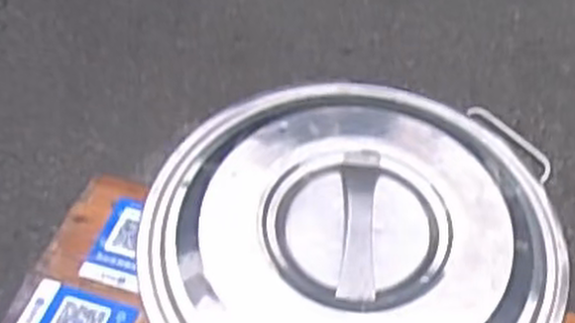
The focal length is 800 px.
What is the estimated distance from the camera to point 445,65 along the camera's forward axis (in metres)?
2.26

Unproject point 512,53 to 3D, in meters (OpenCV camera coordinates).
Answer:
(0.647, -0.310, 2.283)

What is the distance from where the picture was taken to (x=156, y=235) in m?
0.58

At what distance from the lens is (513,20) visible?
2.36 m

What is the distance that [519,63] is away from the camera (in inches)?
88.62

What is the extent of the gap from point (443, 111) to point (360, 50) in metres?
1.65

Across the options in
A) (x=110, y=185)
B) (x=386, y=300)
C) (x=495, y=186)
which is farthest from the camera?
(x=110, y=185)

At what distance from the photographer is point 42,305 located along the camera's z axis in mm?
915

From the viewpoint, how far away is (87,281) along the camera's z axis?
36.63 inches

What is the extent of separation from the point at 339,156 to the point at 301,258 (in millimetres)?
97

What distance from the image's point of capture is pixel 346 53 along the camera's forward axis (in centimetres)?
228.4

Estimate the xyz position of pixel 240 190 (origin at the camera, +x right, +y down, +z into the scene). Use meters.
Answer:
(-0.035, 0.022, 0.598)

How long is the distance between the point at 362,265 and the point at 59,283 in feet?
1.61

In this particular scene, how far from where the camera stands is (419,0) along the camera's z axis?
240.9 cm

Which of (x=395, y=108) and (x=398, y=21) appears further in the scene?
(x=398, y=21)

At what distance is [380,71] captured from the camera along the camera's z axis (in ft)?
7.39

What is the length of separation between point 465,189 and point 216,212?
188mm

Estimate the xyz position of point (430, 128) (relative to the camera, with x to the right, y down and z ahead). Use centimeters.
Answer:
(11.7, -2.7, 64.5)

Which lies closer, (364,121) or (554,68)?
(364,121)

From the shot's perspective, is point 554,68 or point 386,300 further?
point 554,68

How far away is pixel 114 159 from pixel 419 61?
886 millimetres

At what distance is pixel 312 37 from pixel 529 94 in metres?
0.63

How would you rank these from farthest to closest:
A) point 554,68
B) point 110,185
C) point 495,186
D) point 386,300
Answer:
point 554,68 > point 110,185 > point 495,186 > point 386,300
